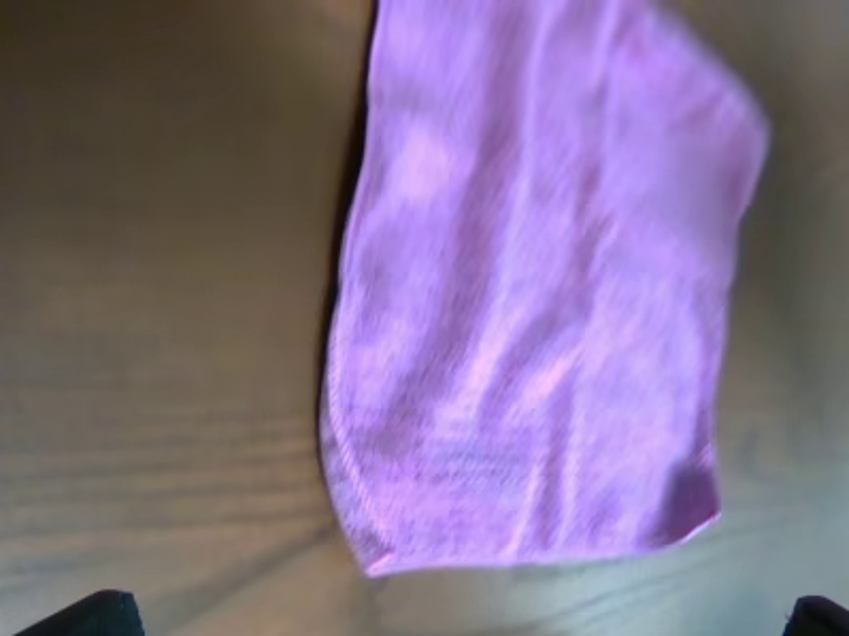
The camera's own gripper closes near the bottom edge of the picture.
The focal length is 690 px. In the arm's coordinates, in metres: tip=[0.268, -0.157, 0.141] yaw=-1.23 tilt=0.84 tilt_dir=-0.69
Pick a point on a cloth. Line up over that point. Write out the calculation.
Cloth: pixel (564, 145)
Going straight down, the gripper lands at: (98, 469)
Offset right in the picture ≈ 0.211 m
Offset up in the picture ≈ 0.134 m
Picture right, in the arm's axes = (cos(yaw), sin(yaw)) = (cos(-1.23), sin(-1.23)) = (0.334, -0.942)
Picture up, in the arm's axes = (-sin(yaw), cos(yaw)) = (0.942, 0.334)
Move = offset right · picture right + offset up · picture up = 0.211 · (0.334, -0.942) + 0.134 · (0.942, 0.334) = (0.197, -0.154) m
Target = tip + move = (0.268, -0.157) + (0.197, -0.154) = (0.465, -0.311) m
Distance to move = √(0.197² + (-0.154)²) = 0.250 m
Lined up before the move (within 0.02 m)? 0.250 ≥ 0.02, so no
